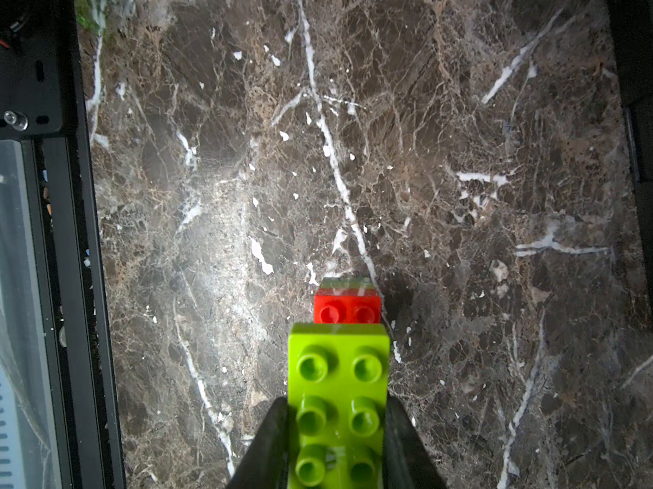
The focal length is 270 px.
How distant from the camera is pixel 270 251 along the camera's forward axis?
228 millimetres

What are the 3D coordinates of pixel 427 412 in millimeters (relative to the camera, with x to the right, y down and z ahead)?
(84, 131, 224)

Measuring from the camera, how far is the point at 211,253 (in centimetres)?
23.1

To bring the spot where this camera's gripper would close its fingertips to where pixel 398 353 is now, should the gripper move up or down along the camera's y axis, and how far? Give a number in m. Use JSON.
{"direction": "down", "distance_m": 0.032}

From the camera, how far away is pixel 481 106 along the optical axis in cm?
21.2

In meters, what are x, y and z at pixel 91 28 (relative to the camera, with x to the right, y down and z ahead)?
(-0.189, -0.162, 0.230)

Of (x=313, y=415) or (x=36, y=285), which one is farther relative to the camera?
(x=36, y=285)

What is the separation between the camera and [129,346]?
0.788 feet

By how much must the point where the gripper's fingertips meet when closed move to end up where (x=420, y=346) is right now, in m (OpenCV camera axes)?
(0.074, 0.026, 0.129)

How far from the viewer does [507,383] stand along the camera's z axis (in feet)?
0.717

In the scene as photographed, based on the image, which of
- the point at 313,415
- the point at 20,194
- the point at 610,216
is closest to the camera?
the point at 313,415

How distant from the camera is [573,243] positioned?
211mm

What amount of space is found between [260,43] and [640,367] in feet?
1.270

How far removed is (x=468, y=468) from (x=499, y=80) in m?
0.293

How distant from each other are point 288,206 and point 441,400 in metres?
0.196

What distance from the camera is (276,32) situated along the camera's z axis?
0.220 metres

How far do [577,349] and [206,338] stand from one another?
1.001ft

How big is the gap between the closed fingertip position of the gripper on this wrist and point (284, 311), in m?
0.140

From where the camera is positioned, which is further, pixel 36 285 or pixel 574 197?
pixel 36 285

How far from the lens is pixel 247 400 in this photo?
235 mm

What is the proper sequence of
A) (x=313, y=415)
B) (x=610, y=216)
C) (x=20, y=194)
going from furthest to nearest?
1. (x=20, y=194)
2. (x=610, y=216)
3. (x=313, y=415)

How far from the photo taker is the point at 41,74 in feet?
0.734

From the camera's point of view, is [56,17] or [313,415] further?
[56,17]

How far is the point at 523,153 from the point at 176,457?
376mm

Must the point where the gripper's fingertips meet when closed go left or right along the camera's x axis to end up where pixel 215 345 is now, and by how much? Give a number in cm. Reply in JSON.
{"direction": "left", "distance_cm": 9.7}

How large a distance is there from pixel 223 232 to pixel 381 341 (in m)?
0.183

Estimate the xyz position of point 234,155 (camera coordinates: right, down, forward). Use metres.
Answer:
(-0.074, -0.067, 0.227)
